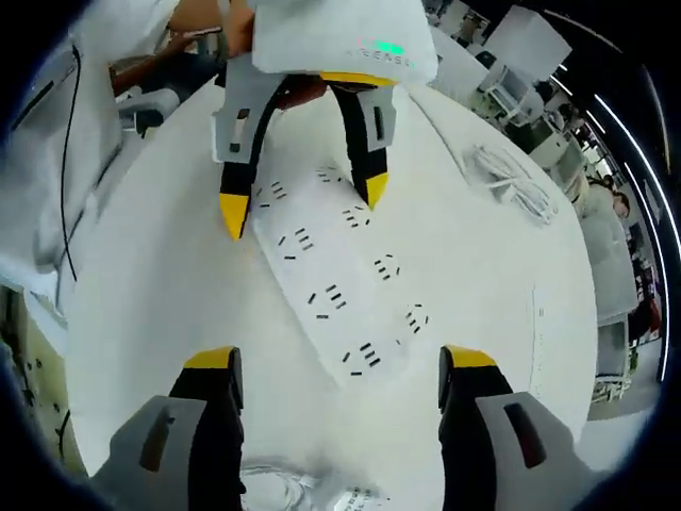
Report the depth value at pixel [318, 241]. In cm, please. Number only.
15.5
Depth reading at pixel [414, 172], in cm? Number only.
25.0
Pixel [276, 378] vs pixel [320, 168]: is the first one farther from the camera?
no
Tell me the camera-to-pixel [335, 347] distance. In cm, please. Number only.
14.0
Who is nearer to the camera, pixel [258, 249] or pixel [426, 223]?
pixel [258, 249]
